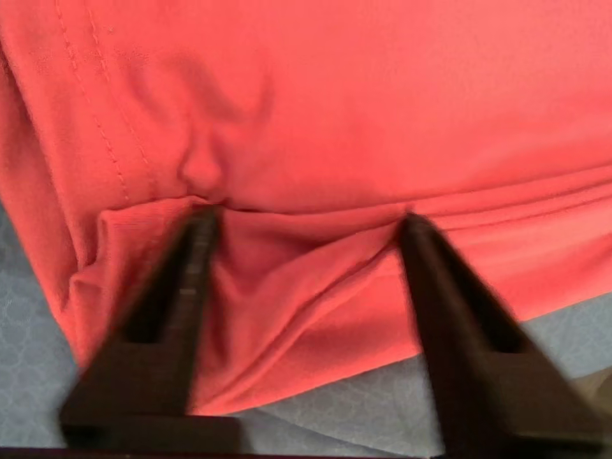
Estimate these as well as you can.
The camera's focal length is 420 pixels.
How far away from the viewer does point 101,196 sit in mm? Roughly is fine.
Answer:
104
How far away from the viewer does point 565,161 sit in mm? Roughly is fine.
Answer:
158
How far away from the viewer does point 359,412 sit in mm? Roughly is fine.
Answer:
162
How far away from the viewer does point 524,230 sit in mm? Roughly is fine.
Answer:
151
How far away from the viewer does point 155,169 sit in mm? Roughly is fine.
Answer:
111
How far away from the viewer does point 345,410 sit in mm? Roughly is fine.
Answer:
160
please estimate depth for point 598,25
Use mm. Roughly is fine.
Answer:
150
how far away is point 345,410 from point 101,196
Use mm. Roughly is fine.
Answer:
118
